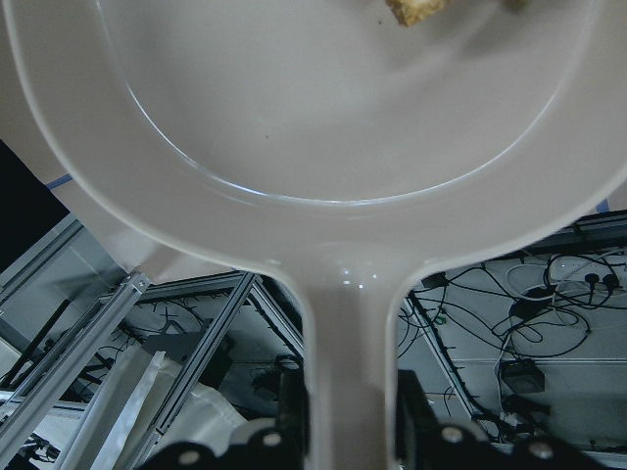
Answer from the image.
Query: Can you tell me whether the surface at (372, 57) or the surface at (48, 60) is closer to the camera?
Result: surface at (48, 60)
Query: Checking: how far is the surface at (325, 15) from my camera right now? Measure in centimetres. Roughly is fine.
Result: 18
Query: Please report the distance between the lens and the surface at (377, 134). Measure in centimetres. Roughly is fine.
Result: 19
